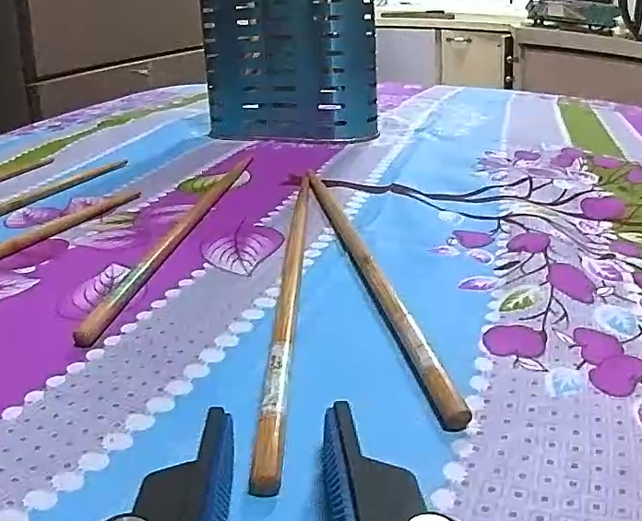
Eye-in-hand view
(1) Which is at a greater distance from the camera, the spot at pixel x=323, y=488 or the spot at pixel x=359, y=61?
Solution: The spot at pixel x=359, y=61
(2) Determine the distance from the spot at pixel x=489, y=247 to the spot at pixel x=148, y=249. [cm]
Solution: About 14.7 cm
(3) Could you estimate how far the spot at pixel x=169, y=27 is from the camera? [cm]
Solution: About 112.5 cm
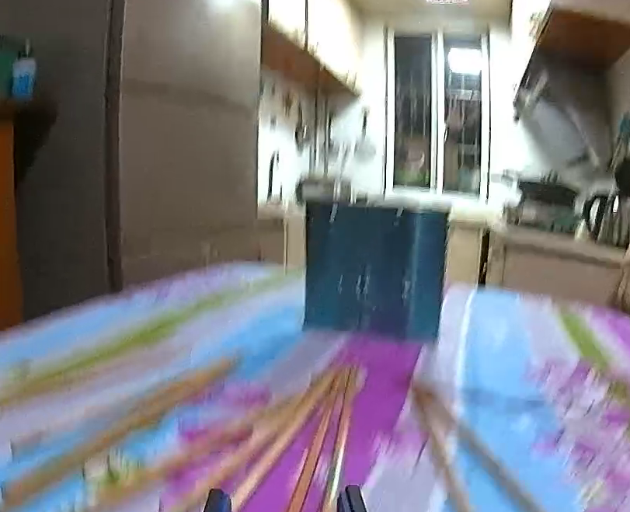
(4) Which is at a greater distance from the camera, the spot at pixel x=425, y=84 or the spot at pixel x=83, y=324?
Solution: The spot at pixel x=425, y=84
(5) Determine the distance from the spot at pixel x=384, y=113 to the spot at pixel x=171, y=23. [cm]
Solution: About 270.4 cm
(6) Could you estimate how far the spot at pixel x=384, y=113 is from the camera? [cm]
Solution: About 350.1 cm
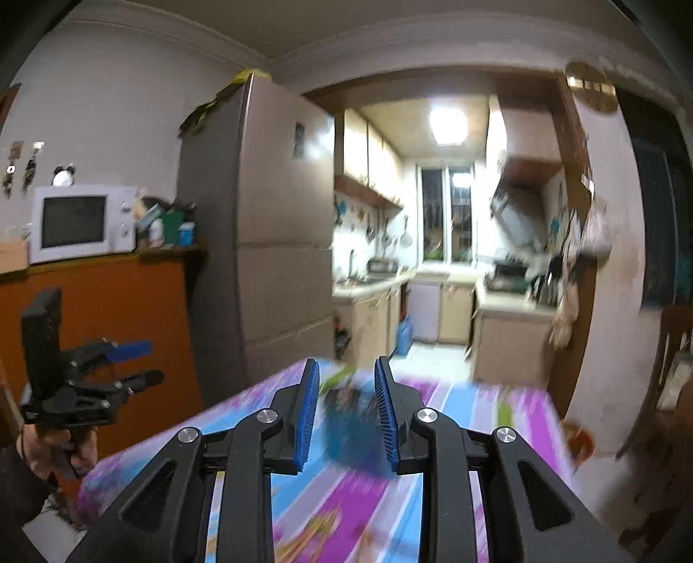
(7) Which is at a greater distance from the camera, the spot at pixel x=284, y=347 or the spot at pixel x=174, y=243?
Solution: The spot at pixel x=284, y=347
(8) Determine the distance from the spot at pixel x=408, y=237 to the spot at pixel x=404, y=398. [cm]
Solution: About 341.2 cm
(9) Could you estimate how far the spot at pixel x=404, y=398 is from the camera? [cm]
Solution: About 9.2 cm
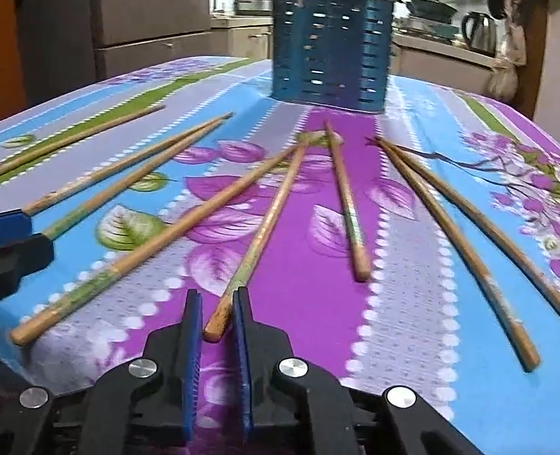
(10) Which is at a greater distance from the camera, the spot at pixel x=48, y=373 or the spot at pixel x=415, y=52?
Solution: The spot at pixel x=415, y=52
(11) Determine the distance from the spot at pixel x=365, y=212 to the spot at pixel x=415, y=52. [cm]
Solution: About 147.5 cm
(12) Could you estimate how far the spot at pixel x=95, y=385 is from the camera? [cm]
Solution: About 6.6 cm
